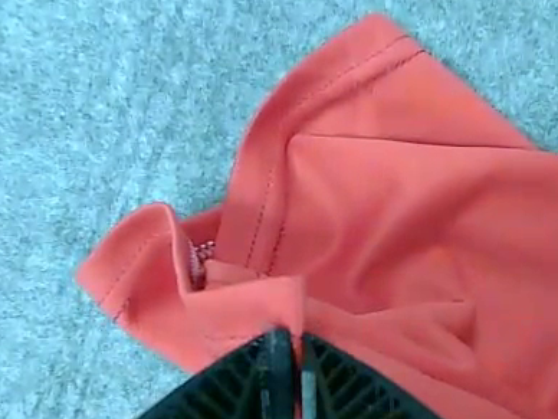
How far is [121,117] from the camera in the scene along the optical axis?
0.217 meters

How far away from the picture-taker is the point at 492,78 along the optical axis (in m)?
0.213

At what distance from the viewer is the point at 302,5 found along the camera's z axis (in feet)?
0.705

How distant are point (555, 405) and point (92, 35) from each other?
0.188 metres

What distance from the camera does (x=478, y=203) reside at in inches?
7.71

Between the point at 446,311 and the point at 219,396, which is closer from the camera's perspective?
the point at 219,396

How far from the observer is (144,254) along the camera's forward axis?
196mm

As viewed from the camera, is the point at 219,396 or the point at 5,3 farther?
the point at 5,3

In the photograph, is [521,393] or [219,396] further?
[521,393]

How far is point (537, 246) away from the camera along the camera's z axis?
0.197m

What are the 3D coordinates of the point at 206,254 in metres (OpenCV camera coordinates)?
(-0.022, 0.014, 0.201)

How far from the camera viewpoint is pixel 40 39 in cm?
21.7

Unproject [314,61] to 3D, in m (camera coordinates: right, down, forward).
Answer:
(0.011, -0.046, 0.205)

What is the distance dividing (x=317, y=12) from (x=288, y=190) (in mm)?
60

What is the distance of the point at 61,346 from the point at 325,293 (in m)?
0.089

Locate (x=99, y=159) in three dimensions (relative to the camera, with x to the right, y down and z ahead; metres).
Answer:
(-0.058, -0.016, 0.217)

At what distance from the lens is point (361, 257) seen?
0.649ft

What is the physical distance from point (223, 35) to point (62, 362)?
11.8cm

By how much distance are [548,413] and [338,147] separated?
10.7 centimetres

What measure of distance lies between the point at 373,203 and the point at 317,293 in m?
0.032

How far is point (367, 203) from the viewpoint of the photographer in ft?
0.649
